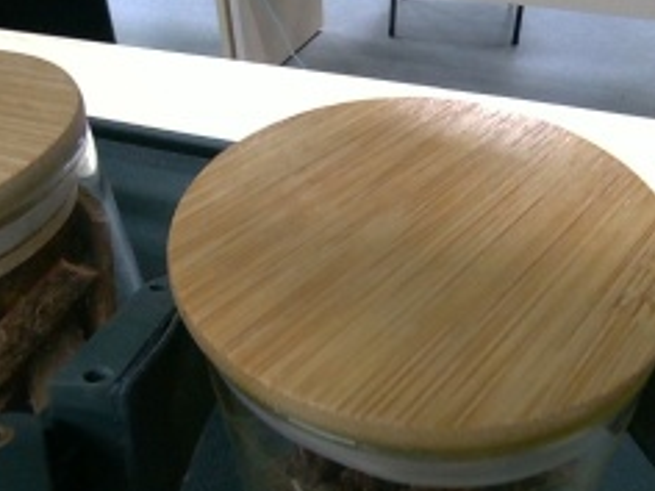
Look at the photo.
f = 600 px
depth of the spot at pixel (104, 29) = 4.3 ft.
farther object (the spot at pixel (117, 436) | the spot at pixel (562, 18)) = The spot at pixel (562, 18).
the spot at pixel (176, 26) minus the spot at pixel (320, 292) depth = 7.1 ft.
camera range to the spot at pixel (284, 15) = 6.1 ft.
lens-to-spot at pixel (353, 31) distance = 7.0 ft.
3D dist the spot at pixel (320, 292) to the spot at pixel (176, 26) = 7.7 ft.
